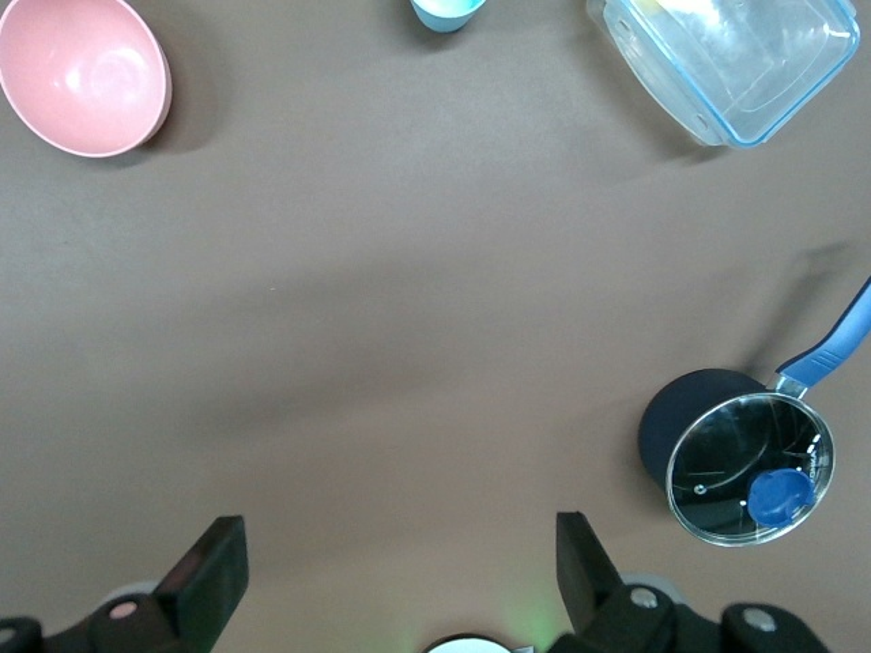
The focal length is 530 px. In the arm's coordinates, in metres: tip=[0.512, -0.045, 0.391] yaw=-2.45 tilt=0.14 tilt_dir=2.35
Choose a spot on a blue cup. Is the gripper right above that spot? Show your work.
Blue cup: pixel (445, 21)
Where the gripper would land: (419, 290)
Error right in the picture ≈ 0.027 m
Error up in the picture ≈ 0.240 m
Picture right, in the arm's axes = (cos(yaw), sin(yaw)) = (cos(-2.45), sin(-2.45)) = (-0.770, -0.638)
Picture up, in the arm's axes = (-sin(yaw), cos(yaw)) = (0.638, -0.770)
Move = error right × picture right + error up × picture up = 0.027 × (-0.770, -0.638) + 0.240 × (0.638, -0.770) = (0.132, -0.202) m
Goal = tip + move = (0.512, -0.045) + (0.132, -0.202) = (0.644, -0.247) m
Length of the move = √(0.132² + (-0.202)²) = 0.241 m
Lined up (within 0.02 m)? 0.241 ≥ 0.02, so no
